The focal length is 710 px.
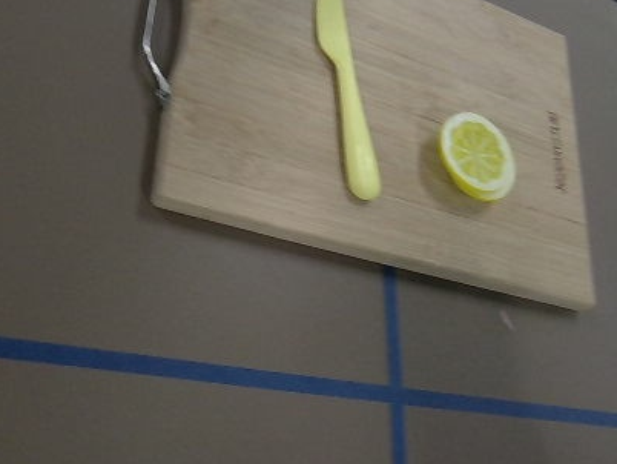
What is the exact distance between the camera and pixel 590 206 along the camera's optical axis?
1.900ft

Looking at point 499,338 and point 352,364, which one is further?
point 499,338

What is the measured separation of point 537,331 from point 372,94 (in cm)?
20.4

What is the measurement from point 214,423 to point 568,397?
26.3 cm

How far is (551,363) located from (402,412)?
13.4 cm

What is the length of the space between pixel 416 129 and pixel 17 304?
0.926ft

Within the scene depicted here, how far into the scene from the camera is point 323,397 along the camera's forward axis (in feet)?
1.363

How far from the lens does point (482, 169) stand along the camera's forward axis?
48.5 cm

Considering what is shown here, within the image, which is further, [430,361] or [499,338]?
[499,338]

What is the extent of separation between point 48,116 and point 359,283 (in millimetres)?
210

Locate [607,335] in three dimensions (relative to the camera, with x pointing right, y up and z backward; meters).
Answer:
(0.223, -0.078, -0.543)

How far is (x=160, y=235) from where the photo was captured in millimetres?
399

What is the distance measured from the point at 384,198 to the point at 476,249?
0.077 m

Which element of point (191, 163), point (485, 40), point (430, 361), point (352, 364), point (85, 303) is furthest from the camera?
point (485, 40)

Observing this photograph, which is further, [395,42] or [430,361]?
[395,42]

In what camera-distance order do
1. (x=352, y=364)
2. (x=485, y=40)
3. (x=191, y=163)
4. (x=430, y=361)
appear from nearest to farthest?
(x=191, y=163)
(x=352, y=364)
(x=430, y=361)
(x=485, y=40)

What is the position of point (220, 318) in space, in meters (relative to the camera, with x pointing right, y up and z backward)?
(-0.050, -0.049, -0.400)

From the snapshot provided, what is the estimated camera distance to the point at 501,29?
1.872 ft

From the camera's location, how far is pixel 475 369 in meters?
0.474

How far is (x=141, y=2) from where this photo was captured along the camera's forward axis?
440 millimetres

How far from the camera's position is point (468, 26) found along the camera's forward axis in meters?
0.553

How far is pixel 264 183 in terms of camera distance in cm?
42.3

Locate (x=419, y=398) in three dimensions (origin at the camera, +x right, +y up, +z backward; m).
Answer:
(0.069, -0.103, -0.446)
